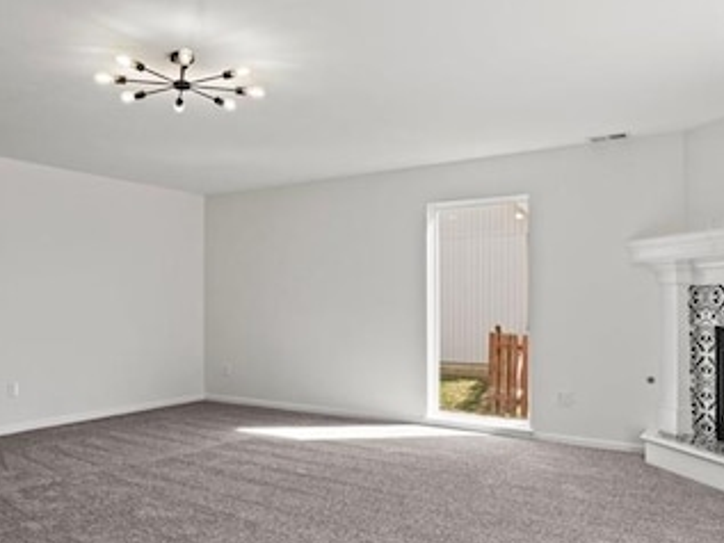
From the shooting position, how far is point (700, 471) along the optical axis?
444cm

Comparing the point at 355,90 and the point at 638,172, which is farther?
the point at 638,172

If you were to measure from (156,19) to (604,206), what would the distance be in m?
4.02

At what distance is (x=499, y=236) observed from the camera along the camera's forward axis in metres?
8.79

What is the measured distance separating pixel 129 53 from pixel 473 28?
5.86ft

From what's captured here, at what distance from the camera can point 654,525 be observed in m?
3.55

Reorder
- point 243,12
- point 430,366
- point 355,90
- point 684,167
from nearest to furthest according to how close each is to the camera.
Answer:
point 243,12 → point 355,90 → point 684,167 → point 430,366

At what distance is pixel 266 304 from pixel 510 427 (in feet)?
9.90

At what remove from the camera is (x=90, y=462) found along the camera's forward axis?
444 cm

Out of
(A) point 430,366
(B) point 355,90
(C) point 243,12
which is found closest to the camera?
(C) point 243,12

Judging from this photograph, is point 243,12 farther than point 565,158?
No

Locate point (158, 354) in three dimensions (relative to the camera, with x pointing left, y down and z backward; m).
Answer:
(2.38, 0.97, -6.98)

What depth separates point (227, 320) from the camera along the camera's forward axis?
7485mm

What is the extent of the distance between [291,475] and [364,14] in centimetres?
298

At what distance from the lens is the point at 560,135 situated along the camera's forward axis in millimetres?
5310

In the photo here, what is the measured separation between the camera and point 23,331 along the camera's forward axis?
550cm

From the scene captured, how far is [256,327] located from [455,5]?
5018 mm

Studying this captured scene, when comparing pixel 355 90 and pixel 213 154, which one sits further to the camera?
pixel 213 154

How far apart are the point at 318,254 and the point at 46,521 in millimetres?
4192

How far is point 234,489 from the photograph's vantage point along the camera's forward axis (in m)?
3.92

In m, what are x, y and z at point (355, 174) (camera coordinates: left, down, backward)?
(0.12, -1.01, -6.67)

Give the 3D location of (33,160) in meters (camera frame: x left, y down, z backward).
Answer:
(3.10, -1.03, -5.57)

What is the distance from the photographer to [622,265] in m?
5.43
